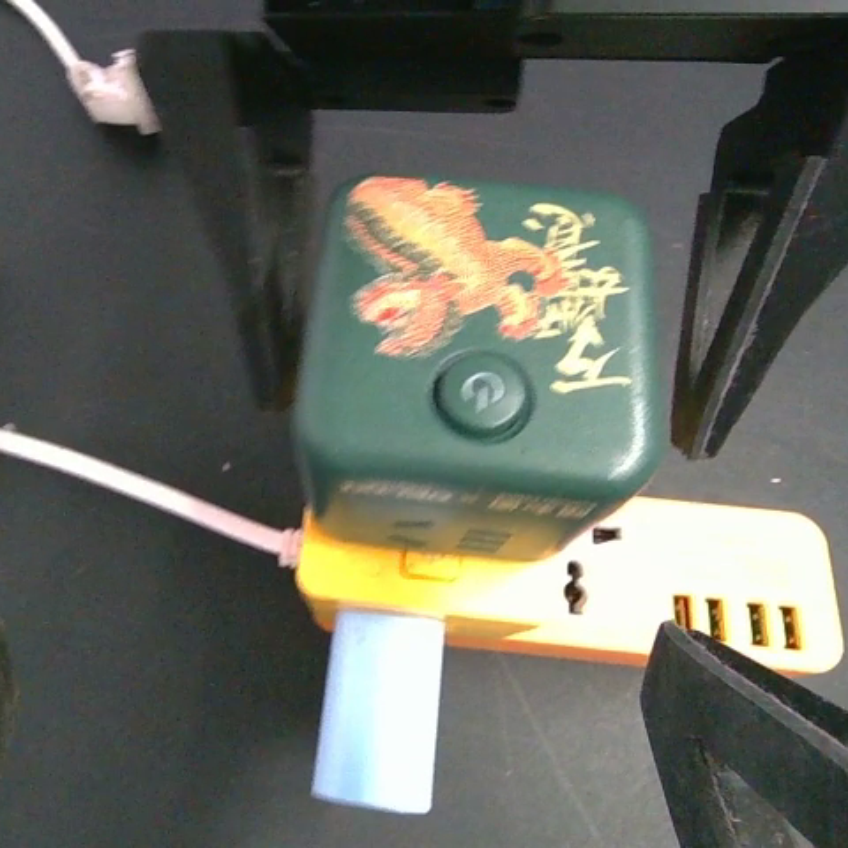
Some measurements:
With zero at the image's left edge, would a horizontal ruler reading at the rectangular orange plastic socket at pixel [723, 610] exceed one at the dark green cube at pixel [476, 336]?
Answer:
Yes
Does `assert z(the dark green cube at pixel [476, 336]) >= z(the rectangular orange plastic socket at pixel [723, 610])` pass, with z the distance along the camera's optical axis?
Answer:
No
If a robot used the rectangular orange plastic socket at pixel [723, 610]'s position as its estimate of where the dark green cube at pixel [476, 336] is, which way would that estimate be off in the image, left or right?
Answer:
Right
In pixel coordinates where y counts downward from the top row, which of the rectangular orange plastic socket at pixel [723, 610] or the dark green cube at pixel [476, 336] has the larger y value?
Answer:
The rectangular orange plastic socket
